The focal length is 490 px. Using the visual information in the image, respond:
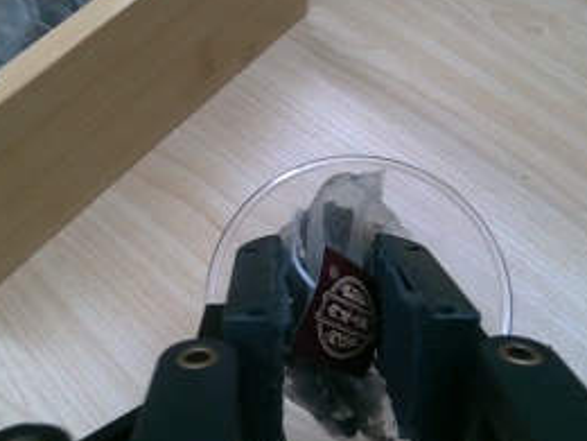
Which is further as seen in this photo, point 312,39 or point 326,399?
point 312,39

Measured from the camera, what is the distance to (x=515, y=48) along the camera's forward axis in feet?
0.847

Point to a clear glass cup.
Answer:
[475, 263]

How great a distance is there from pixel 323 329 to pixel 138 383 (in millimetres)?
130

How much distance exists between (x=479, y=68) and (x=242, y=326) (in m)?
0.227

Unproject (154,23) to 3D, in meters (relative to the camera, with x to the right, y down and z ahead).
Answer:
(-0.054, -0.076, 0.192)

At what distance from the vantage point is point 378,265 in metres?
0.099

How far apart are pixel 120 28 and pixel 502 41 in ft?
0.626

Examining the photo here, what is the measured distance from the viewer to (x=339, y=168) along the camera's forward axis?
0.232 meters

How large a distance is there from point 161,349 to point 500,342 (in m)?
0.158

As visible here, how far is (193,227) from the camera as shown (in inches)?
8.73

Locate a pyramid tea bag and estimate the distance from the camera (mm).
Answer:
(339, 211), 113 mm

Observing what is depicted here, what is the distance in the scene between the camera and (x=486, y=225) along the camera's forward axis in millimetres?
219

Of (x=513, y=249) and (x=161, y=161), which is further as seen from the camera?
(x=161, y=161)

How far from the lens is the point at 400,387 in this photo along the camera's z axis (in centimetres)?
8.3

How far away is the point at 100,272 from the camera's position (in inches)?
8.42

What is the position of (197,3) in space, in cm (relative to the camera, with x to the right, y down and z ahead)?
(-3.9, -8.9, 20.4)

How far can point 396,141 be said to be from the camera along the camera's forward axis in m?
0.238
